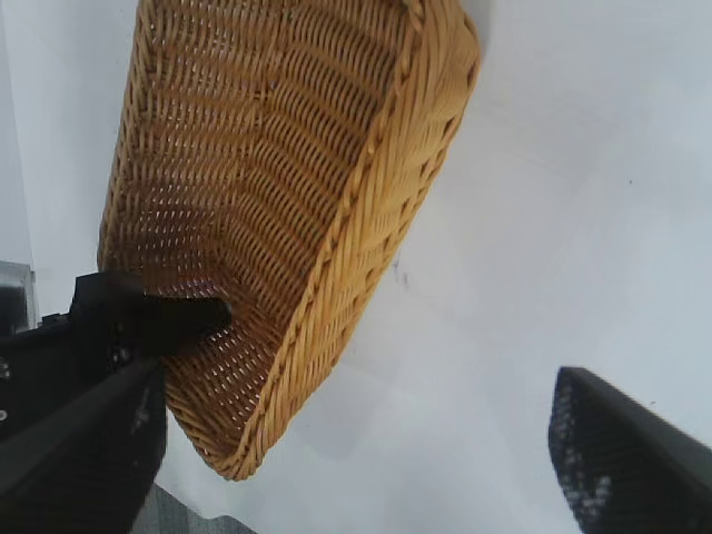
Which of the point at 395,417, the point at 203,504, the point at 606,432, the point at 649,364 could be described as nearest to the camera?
the point at 606,432

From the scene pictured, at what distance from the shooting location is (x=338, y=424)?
35.5 centimetres

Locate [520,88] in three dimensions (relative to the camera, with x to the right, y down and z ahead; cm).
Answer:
(7.1, -7.4, 25.5)

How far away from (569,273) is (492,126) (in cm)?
7.5

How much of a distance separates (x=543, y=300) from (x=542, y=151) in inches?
2.62

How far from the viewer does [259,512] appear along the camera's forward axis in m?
0.428

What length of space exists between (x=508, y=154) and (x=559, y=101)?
0.030 metres

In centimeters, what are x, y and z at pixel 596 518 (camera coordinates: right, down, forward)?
(4.2, 4.7, 10.2)

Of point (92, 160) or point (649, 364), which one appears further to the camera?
point (92, 160)

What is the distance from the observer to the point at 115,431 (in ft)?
0.316

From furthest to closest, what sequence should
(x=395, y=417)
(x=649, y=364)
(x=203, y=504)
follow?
(x=203, y=504), (x=395, y=417), (x=649, y=364)

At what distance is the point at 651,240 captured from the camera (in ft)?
0.752

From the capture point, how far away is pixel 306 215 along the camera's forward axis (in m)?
0.345

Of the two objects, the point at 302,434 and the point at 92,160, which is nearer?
the point at 302,434

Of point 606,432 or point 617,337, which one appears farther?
point 617,337

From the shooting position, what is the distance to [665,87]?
0.221 metres

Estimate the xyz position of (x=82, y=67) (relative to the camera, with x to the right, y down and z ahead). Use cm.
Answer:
(-25.5, -17.2, 53.0)

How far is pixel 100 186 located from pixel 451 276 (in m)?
0.386

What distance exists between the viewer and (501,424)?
0.279 m

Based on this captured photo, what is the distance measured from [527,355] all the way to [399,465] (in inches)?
4.19

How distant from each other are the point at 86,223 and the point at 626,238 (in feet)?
1.641

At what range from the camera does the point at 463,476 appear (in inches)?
11.76

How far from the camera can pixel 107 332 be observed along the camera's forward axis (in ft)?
0.957
